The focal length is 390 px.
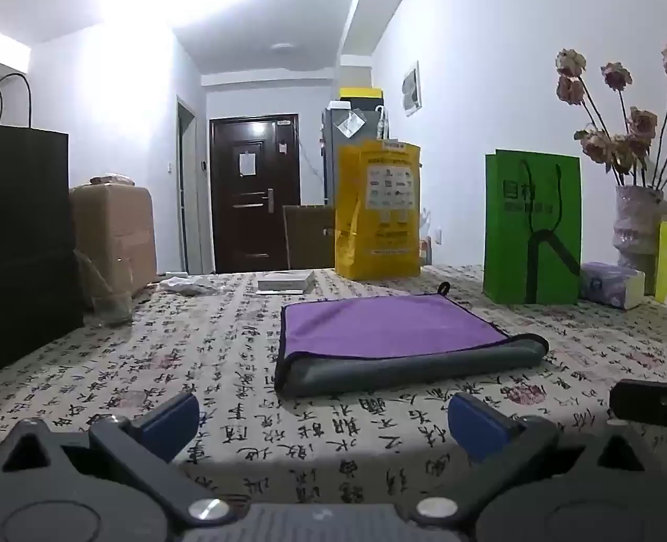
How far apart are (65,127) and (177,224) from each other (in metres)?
1.467

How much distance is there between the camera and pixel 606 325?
492 mm

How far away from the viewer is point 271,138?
481.6 cm

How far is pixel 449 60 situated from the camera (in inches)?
72.93

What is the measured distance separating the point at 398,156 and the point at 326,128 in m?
2.790

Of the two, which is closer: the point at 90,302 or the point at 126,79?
the point at 90,302

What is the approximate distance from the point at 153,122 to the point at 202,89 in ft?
6.448

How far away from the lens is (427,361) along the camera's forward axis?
0.363m

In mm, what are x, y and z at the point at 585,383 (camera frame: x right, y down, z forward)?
(254, 107, 320)

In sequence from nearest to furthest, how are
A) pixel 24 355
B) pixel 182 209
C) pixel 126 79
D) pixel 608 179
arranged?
pixel 24 355, pixel 608 179, pixel 126 79, pixel 182 209

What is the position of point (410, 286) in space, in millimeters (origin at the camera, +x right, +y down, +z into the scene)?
(155, 31, 781)

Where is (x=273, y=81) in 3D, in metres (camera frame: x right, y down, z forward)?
(-0.748, -2.439, 4.561)

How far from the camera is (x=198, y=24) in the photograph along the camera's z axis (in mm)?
2979

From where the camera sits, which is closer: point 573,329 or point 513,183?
point 573,329

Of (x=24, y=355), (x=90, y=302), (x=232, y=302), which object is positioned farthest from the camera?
(x=232, y=302)

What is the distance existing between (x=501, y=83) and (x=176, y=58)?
3219 millimetres

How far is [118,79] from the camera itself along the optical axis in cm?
257.8

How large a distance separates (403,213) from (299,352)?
554mm

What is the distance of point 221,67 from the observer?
164.11 inches

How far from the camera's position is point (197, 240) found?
433.5cm

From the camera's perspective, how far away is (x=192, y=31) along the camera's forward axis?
312.0 centimetres

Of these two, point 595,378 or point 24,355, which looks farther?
point 24,355

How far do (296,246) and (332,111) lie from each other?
2.229 m
